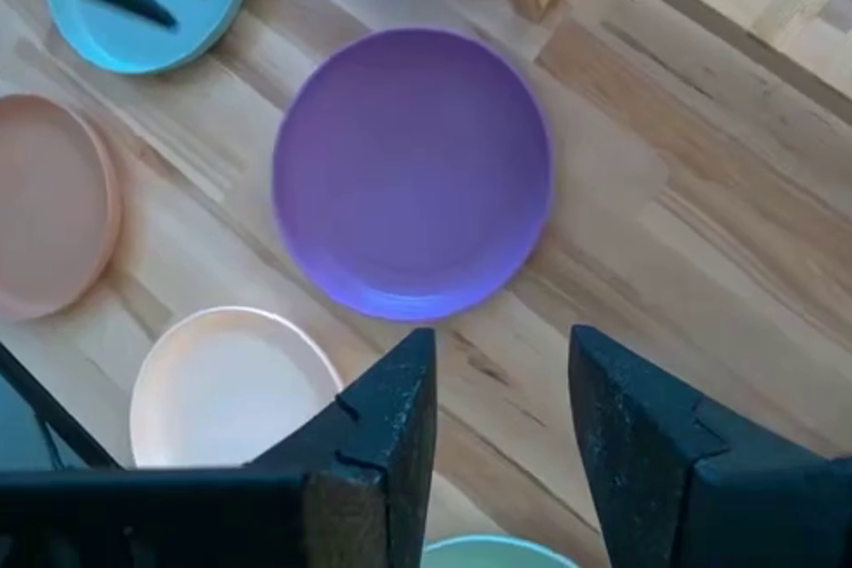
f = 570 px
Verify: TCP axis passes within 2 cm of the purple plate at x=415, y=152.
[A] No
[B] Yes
A
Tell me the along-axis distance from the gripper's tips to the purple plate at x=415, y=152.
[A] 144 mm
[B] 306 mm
B
